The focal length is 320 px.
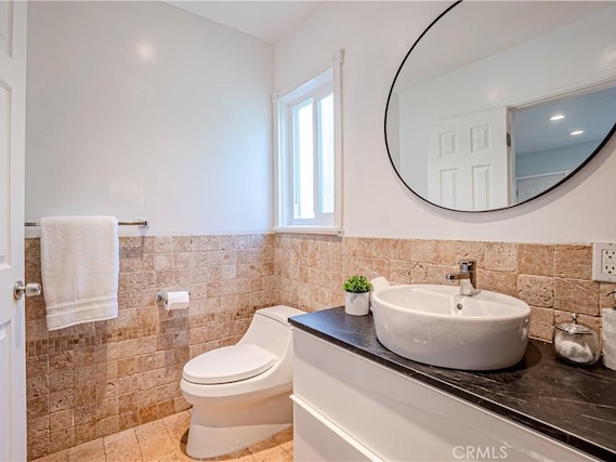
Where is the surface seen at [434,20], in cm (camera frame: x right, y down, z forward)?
(52, -87, 134)

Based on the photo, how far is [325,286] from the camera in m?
1.84

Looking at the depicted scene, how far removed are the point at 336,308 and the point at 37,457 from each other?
1609 mm

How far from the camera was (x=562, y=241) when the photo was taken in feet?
3.33

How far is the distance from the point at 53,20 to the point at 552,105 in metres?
2.19

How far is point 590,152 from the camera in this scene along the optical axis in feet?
3.14

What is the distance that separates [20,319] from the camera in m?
1.05

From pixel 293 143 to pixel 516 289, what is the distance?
5.33 feet

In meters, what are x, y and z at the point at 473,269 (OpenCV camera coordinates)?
(0.60, 0.14, 1.20)

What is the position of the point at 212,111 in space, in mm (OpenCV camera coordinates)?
(-606, -755, 2020)

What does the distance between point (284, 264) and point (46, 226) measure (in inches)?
51.3

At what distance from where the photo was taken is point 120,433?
1.70 meters

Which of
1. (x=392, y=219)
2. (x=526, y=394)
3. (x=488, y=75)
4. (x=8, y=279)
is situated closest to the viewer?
(x=526, y=394)

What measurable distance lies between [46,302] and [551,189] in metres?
2.06

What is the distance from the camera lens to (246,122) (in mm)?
2166

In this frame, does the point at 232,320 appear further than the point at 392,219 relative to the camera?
Yes

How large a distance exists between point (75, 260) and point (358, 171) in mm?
1453

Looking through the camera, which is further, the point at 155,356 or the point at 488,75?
the point at 155,356

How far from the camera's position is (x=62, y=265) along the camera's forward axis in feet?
4.83

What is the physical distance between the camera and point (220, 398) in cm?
147

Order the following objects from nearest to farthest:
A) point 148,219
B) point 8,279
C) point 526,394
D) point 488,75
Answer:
point 526,394, point 8,279, point 488,75, point 148,219

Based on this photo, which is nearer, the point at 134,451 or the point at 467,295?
the point at 467,295

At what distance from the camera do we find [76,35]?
1605 mm
